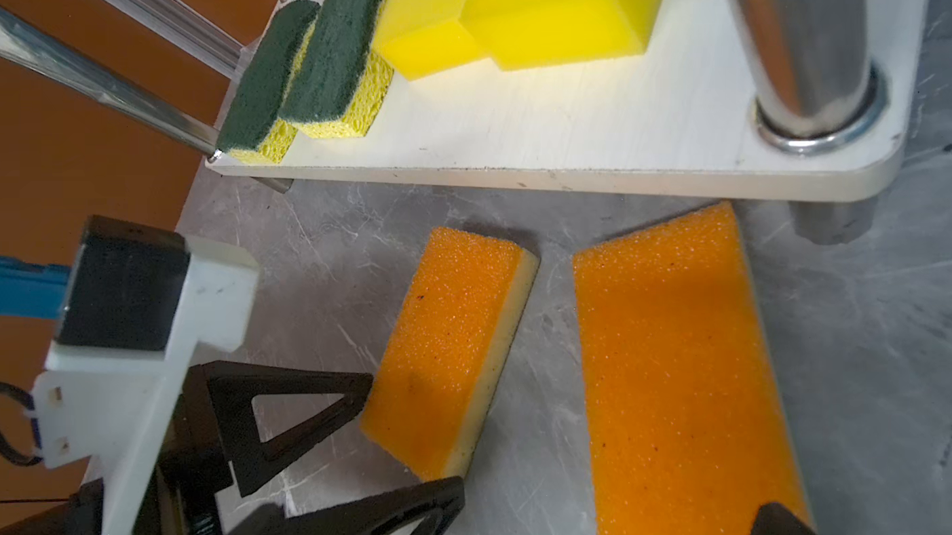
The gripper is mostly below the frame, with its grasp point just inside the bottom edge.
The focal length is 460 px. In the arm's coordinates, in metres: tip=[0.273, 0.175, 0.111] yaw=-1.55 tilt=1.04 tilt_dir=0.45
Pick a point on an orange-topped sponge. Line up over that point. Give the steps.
Orange-topped sponge: pixel (692, 456)
Spot straight below the gripper: (658, 512)
Offset right in the image ≈ 0.013 m
Offset up in the image ≈ 0.017 m
Image right, in the arm's axes = (cos(yaw), sin(yaw)) = (cos(-1.55), sin(-1.55)) = (0.021, -1.000)
Image up, in the arm's axes = (-sin(yaw), cos(yaw)) = (1.000, 0.021)
Move = offset right × image right + offset up × image up = 0.013 × (0.021, -1.000) + 0.017 × (1.000, 0.021) = (0.017, -0.013) m
Target = tip + move = (0.273, 0.175) + (0.017, -0.013) = (0.290, 0.162) m
Distance to move = √(0.017² + (-0.013)²) = 0.021 m
Lined up to begin with (within 0.02 m)? 0.021 ≥ 0.02, so no
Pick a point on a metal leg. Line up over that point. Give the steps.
Metal leg: pixel (828, 224)
Spot straight below the gripper: (658, 512)
Offset right in the image ≈ 0.070 m
Offset up in the image ≈ 0.084 m
Image right, in the arm's axes = (cos(yaw), sin(yaw)) = (cos(-1.55), sin(-1.55)) = (0.021, -1.000)
Image up, in the arm's axes = (-sin(yaw), cos(yaw)) = (1.000, 0.021)
Move = offset right × image right + offset up × image up = 0.070 × (0.021, -1.000) + 0.084 × (1.000, 0.021) = (0.085, -0.068) m
Target = tip + move = (0.273, 0.175) + (0.085, -0.068) = (0.358, 0.107) m
Distance to move = √(0.085² + (-0.068)²) = 0.109 m
Lined up to begin with (within 0.02 m)? 0.109 ≥ 0.02, so no
